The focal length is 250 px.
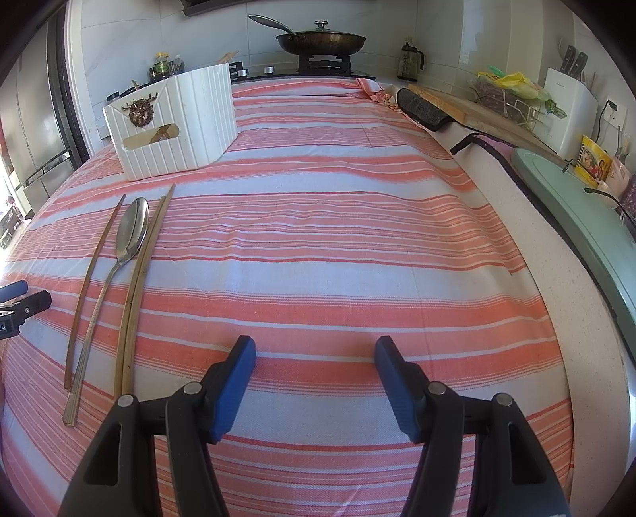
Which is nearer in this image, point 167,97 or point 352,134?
point 167,97

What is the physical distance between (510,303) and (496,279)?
21mm

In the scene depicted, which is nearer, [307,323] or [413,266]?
[307,323]

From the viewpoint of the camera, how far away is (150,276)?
5.92 inches

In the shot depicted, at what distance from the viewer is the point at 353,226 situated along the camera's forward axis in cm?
17.8

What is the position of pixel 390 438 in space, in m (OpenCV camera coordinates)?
(0.035, 0.075, 0.090)

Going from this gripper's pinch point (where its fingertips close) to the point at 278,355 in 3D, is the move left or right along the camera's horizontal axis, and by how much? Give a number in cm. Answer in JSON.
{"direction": "left", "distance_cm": 1.9}

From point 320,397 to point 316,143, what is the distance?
0.282 metres

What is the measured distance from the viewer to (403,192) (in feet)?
0.678

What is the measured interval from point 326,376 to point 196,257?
11.9 cm

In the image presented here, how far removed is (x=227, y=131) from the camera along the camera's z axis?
0.277 meters

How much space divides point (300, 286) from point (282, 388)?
61 millimetres

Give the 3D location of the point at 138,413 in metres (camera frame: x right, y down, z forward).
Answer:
(-0.059, 0.046, 0.056)

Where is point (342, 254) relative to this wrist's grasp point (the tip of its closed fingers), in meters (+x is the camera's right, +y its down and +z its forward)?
(0.017, -0.050, 0.031)

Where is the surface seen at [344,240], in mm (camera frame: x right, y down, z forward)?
(21, -24, 169)

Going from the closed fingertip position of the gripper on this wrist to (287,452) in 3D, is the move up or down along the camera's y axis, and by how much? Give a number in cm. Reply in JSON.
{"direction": "down", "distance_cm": 4.3}

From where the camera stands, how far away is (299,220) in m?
0.184

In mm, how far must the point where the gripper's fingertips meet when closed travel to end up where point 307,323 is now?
12

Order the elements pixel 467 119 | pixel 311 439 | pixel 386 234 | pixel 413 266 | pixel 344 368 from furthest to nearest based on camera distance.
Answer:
pixel 467 119
pixel 386 234
pixel 413 266
pixel 344 368
pixel 311 439

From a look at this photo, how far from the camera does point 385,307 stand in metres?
0.135

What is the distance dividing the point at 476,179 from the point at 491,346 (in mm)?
189

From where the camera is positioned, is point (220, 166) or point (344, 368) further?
point (220, 166)

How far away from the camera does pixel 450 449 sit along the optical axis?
4.5 cm

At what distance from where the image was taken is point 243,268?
6.09 inches

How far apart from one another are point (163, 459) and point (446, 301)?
0.600ft

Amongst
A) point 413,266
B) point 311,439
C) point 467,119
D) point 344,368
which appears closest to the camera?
point 311,439

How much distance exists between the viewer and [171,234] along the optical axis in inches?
7.06
